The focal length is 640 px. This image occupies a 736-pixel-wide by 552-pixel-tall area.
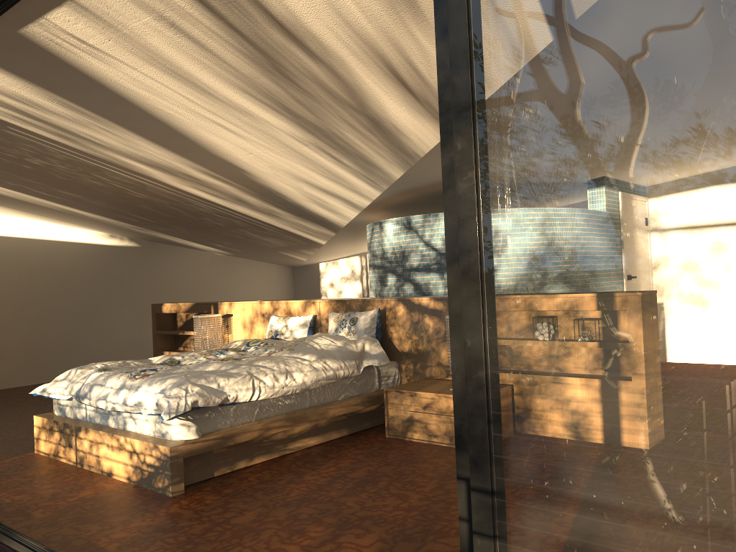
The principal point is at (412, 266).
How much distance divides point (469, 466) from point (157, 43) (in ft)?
9.46

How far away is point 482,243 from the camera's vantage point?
4.21 feet

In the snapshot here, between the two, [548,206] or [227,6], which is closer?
[548,206]

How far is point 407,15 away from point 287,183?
3201mm

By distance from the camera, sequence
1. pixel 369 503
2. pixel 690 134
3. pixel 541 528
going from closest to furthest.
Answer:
1. pixel 690 134
2. pixel 541 528
3. pixel 369 503

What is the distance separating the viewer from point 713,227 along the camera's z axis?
1015mm

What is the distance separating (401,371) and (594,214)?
416 cm

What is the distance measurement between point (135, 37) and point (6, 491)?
269cm

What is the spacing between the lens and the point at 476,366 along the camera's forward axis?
4.23ft

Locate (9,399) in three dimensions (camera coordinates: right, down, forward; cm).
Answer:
(-446, 147, 704)

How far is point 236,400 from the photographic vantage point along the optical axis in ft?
12.7

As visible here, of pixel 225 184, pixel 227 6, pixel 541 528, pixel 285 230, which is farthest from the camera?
pixel 285 230

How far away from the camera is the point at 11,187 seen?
654 cm

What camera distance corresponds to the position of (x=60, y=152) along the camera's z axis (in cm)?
522

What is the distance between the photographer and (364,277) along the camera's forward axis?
34.5ft

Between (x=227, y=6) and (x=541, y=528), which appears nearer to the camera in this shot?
(x=541, y=528)

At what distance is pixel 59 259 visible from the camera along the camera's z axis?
8.44 metres

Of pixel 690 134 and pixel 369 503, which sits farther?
pixel 369 503

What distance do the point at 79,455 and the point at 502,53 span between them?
406 centimetres

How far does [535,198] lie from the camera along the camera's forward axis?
1.21 m

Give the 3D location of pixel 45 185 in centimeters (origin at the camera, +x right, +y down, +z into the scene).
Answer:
(-367, -81, 635)

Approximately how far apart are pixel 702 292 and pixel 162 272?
31.3 feet

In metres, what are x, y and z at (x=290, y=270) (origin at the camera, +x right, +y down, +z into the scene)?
(-2.22, 0.07, 11.53)
